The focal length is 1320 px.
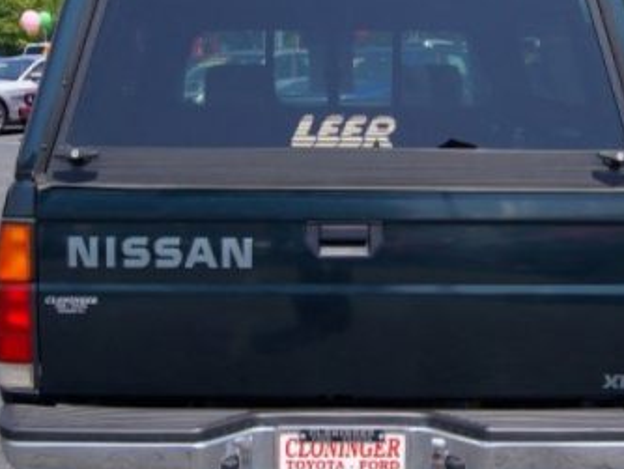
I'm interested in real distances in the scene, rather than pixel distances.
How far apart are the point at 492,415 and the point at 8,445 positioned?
4.34 feet

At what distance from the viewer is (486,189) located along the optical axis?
3.59 m

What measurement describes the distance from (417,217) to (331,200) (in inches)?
9.4

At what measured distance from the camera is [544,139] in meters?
3.83

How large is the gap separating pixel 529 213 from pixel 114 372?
1.22 m

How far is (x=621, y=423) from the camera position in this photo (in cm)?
360

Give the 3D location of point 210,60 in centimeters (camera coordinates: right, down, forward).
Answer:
(-31, -53, 401)

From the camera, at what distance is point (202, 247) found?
3601 millimetres

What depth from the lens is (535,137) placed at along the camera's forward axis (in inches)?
151

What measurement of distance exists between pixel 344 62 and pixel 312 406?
111cm

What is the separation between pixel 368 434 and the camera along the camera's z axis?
11.9 ft

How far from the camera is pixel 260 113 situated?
3.96 meters

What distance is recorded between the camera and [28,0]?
7747 centimetres

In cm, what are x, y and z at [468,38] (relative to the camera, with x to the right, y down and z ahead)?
(48, -61, 407)

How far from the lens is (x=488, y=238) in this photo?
11.8 feet

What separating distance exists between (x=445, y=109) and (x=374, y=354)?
799 millimetres

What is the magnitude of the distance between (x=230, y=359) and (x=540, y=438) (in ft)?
2.86

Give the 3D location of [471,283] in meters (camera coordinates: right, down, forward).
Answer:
(0.44, 0.13, 3.61)
